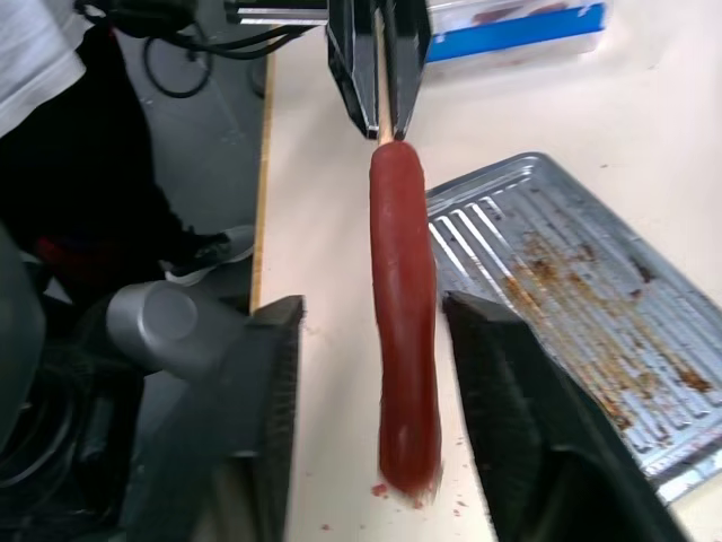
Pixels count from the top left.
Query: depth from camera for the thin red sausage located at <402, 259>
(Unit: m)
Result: 0.105
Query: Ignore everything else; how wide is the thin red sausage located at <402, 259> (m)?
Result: 0.013
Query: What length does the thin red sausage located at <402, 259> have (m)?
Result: 0.089
